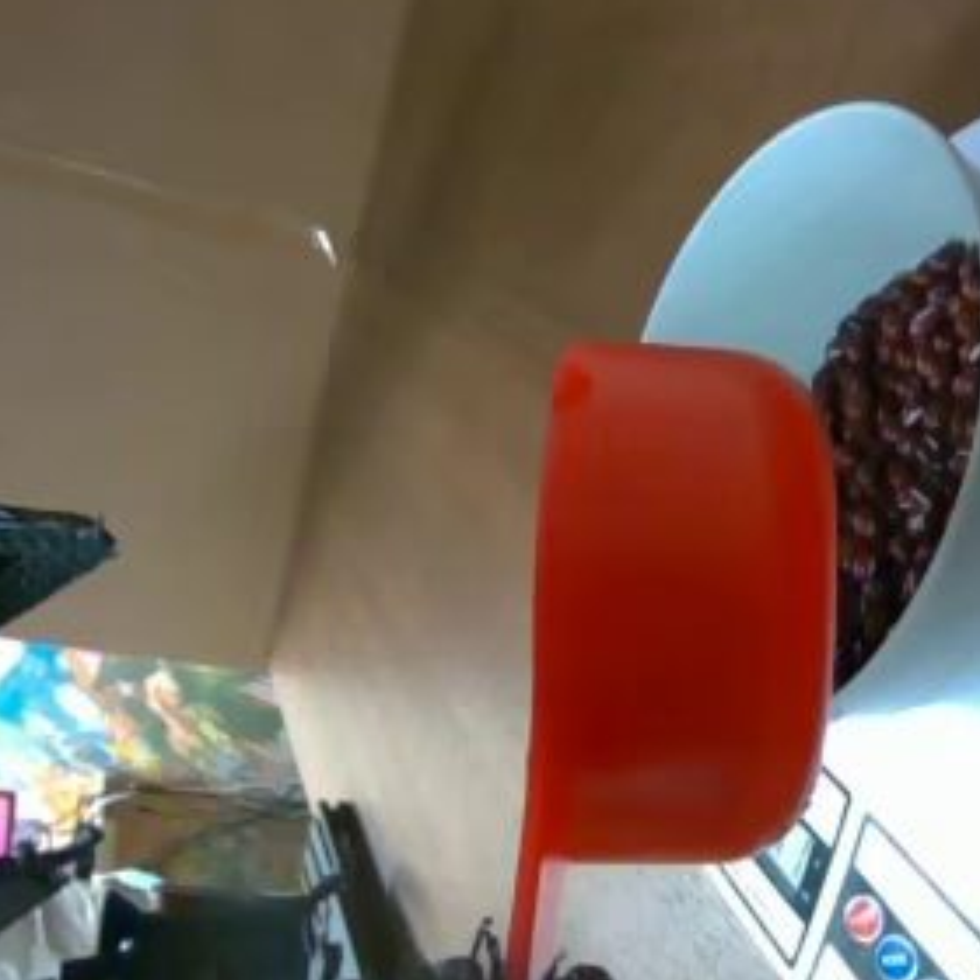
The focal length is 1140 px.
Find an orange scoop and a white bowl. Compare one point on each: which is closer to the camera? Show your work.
Orange scoop: at (687, 467), depth ≈ 10.3 cm
White bowl: at (852, 194), depth ≈ 23.0 cm
Compare the depths: 10.3 < 23.0
Closer: orange scoop
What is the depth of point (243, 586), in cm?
105.6
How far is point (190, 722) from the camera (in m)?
2.793
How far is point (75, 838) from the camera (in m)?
2.445
